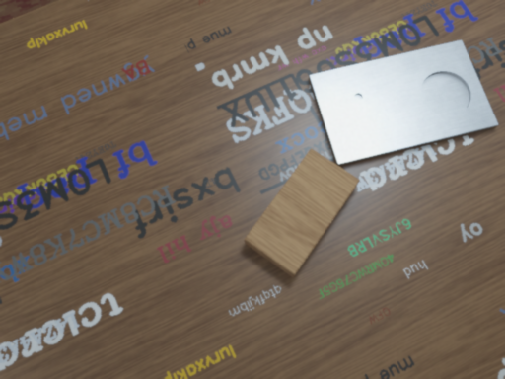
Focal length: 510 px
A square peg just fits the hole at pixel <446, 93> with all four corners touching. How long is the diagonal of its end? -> 44 mm
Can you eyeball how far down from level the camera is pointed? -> 73 deg
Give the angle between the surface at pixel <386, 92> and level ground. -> 0 deg
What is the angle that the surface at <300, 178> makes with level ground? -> 0 deg
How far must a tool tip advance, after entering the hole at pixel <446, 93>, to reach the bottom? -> 4 mm
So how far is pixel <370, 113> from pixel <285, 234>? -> 133 mm
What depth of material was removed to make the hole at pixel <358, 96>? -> 3 mm
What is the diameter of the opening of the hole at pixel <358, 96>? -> 7 mm
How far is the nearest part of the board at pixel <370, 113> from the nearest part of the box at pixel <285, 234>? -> 4 mm
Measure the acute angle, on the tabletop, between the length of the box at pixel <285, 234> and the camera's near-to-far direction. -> 38 deg
